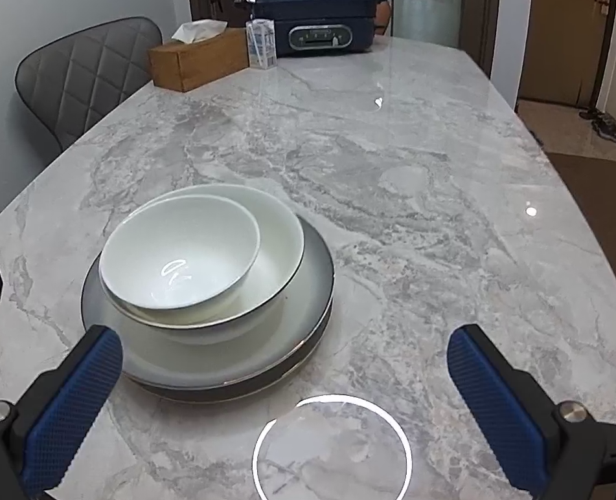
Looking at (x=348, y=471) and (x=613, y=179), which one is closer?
(x=348, y=471)

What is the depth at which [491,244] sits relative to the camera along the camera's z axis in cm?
37.1

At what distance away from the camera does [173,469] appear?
0.22 meters

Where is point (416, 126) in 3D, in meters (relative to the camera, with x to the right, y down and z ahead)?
(0.166, -0.184, 0.565)

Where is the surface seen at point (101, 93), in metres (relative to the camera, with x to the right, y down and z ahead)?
(-0.569, -0.425, 0.924)

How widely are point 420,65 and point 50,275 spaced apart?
831mm

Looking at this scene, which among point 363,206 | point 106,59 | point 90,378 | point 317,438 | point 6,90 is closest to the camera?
point 90,378

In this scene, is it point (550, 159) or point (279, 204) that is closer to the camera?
point (279, 204)

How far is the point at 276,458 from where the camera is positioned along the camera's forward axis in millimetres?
228

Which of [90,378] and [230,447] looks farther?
[230,447]

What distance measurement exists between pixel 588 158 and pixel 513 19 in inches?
41.97

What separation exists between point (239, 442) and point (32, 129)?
3.635 ft

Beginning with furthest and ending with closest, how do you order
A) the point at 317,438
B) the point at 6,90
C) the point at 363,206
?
the point at 6,90 → the point at 363,206 → the point at 317,438

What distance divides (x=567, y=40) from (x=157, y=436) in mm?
3660

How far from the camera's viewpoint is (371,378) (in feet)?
0.89

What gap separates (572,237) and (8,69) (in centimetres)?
124.7

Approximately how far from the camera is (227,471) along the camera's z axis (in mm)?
220

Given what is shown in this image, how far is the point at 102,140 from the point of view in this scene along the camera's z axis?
22.57 inches

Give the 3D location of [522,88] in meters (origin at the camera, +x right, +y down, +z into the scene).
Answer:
(1.803, -1.282, 2.741)

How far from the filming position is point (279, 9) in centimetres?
76.8

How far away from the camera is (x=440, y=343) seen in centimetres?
29.0

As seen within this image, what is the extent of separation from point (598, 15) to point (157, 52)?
358.4 centimetres

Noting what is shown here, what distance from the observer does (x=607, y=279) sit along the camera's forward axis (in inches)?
12.73
